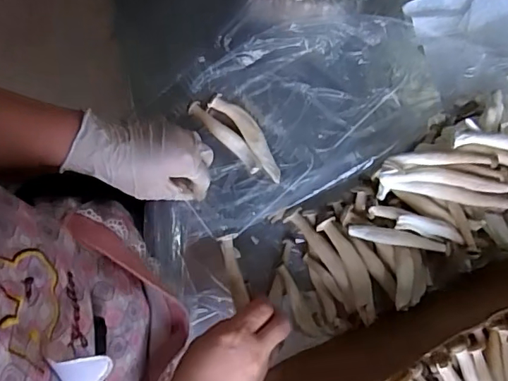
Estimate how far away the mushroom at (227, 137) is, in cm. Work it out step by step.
Opposite edges: (191, 104), (259, 169)
Real span ≈ 10.4 cm
Apparent span = sqrt((259 - 191)^2 + (169 - 104)^2) = 94 px
Focal length ≈ 490 px
Depth = focal length * real span / apparent span = 490 * 10.4 / 94 = 54.2 cm
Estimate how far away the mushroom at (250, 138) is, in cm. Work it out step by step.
Opposite edges: (212, 98), (280, 176)
Real span ≈ 11.5 cm
Apparent span = sqrt((280 - 212)^2 + (176 - 98)^2) = 103 px
Depth = focal length * real span / apparent span = 490 * 11.5 / 103 = 54.7 cm
